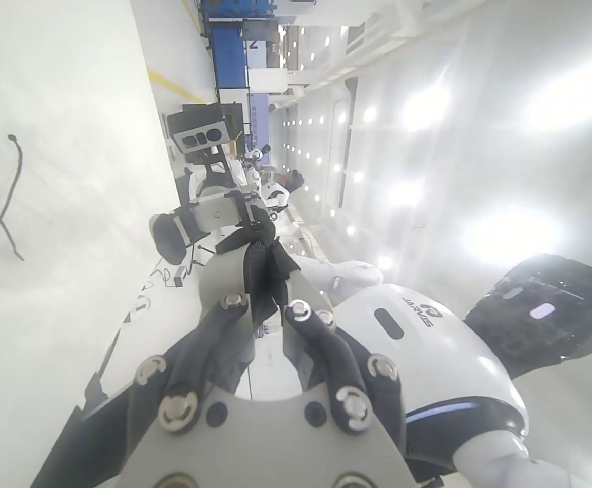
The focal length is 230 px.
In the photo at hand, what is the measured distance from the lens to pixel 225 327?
0.256 ft

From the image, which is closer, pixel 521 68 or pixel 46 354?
pixel 46 354

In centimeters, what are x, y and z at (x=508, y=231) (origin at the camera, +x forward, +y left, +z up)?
(342.8, -282.4, 15.5)

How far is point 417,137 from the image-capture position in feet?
14.600

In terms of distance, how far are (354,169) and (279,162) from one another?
2.228m

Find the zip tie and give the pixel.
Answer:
[18, 174]

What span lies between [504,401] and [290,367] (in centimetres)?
31.0

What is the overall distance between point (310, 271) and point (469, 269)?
13.593ft

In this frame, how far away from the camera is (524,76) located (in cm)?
321.3

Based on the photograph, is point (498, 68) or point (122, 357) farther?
point (498, 68)

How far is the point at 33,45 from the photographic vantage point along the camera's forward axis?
255 millimetres

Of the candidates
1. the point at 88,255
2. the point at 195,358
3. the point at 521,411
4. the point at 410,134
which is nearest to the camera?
the point at 195,358

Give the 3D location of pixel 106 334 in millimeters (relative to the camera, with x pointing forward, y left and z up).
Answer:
(331, 306, -145)

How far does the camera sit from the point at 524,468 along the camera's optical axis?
300 millimetres

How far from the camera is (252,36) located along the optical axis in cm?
488.3

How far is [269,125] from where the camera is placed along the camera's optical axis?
20.890 ft

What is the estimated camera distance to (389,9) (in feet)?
14.370

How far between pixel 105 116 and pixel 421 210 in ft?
15.933
